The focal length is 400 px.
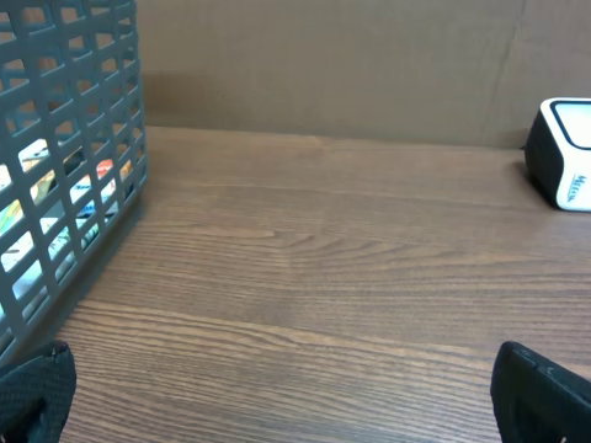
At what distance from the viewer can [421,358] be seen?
0.292m

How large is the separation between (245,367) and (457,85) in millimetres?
480

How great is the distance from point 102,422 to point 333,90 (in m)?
0.506

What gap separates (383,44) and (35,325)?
0.518 metres

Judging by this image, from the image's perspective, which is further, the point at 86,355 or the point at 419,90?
the point at 419,90

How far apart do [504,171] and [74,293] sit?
51.6cm

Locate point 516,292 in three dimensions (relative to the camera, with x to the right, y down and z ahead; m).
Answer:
(0.188, 0.061, 0.349)

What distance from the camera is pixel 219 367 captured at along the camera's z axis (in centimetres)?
28.1

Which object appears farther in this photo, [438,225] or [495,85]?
[495,85]

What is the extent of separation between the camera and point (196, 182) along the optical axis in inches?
19.50

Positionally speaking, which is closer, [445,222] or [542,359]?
[542,359]

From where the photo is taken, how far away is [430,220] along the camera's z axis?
1.435 ft

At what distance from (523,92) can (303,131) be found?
31.0 centimetres

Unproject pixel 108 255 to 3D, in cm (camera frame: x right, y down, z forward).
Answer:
(-17.9, 3.2, 37.4)

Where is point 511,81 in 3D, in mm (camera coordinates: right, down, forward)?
(289, -188, 548)

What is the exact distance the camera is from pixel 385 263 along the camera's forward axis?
37.6 centimetres

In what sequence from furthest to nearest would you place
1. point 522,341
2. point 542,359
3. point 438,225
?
1. point 438,225
2. point 522,341
3. point 542,359

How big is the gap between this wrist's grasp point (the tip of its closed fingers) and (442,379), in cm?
22.5

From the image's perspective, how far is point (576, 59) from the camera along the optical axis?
524mm

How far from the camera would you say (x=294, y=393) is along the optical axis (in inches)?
10.50

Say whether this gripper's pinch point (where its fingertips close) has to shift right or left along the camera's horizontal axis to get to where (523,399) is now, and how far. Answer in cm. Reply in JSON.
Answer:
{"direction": "right", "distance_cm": 5.1}

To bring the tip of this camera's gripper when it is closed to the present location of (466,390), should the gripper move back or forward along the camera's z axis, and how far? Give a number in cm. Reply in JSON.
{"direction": "forward", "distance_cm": 17.7}

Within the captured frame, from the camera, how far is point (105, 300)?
32.8 centimetres

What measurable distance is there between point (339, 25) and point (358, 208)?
26.9 cm

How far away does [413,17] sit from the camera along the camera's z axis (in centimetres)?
52.6

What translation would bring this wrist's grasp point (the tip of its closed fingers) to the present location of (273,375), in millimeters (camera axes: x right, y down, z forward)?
(-10, 73, 182)

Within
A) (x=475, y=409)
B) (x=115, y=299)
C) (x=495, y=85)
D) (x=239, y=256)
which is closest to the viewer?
(x=475, y=409)
